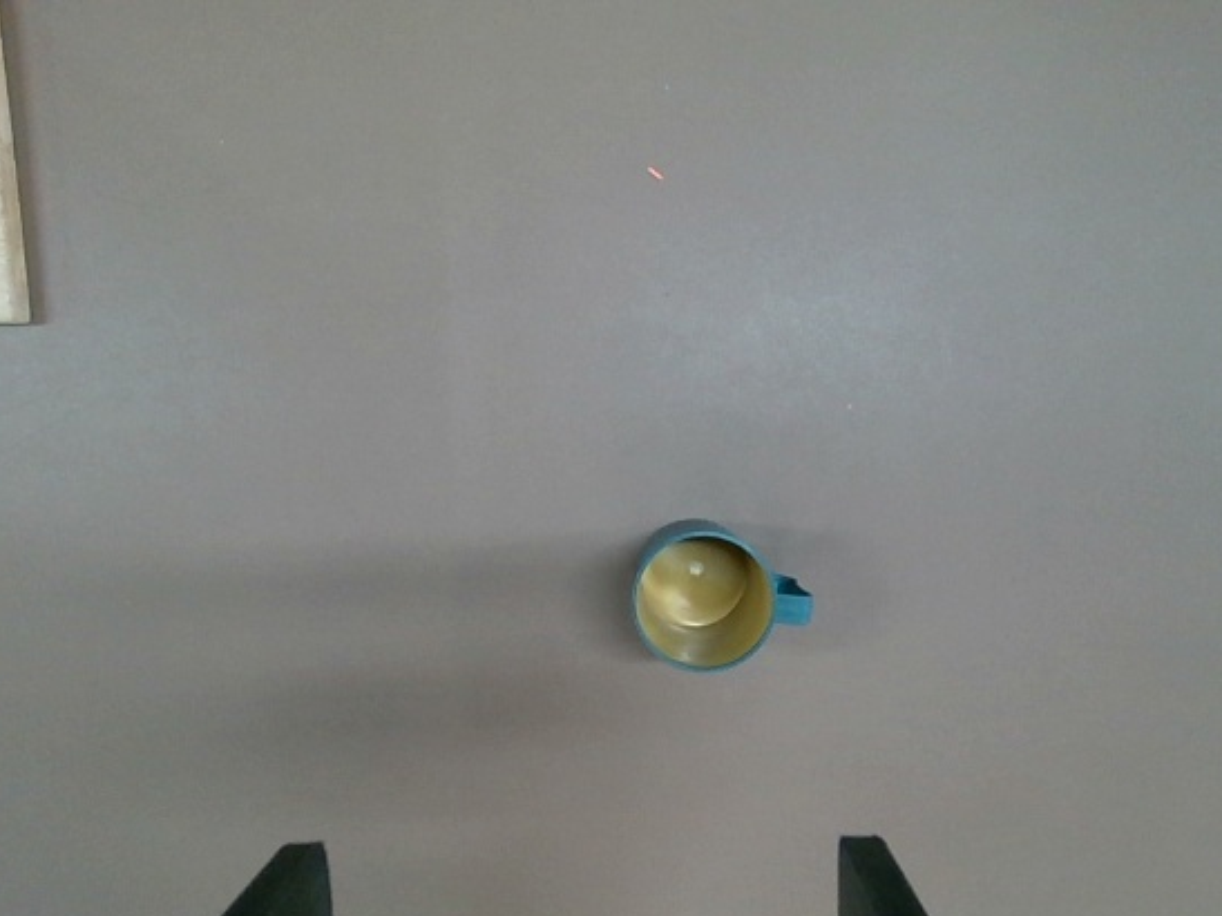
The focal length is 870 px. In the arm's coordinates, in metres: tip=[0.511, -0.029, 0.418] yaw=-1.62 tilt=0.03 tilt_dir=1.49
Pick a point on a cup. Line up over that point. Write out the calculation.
Cup: pixel (704, 597)
Where the gripper would land: (638, 556)
Error right in the image ≈ 0.044 m
Error up in the image ≈ -0.028 m
Image right, in the arm's axes = (cos(yaw), sin(yaw)) = (cos(-1.62), sin(-1.62)) = (-0.049, -0.999)
Image up, in the arm's axes = (-sin(yaw), cos(yaw)) = (0.999, -0.049)
Move = error right × image right + error up × image up = 0.044 × (-0.049, -0.999) + (-0.028) × (0.999, -0.049) = (-0.030, -0.043) m
Goal = tip + move = (0.511, -0.029) + (-0.030, -0.043) = (0.481, -0.072) m
Length of the move = √((-0.030)² + (-0.043)²) = 0.052 m
Already lined up (within 0.02 m)? 0.052 ≥ 0.02, so no
